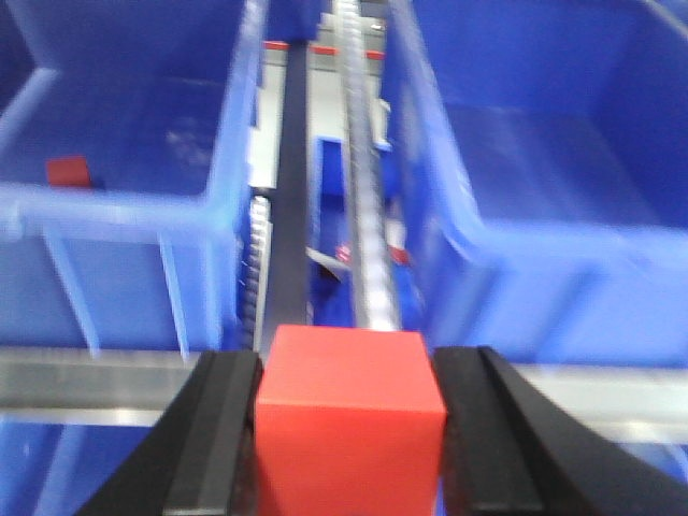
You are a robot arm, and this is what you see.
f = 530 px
* **the red cube at (350,424) depth value:** 0.094 m
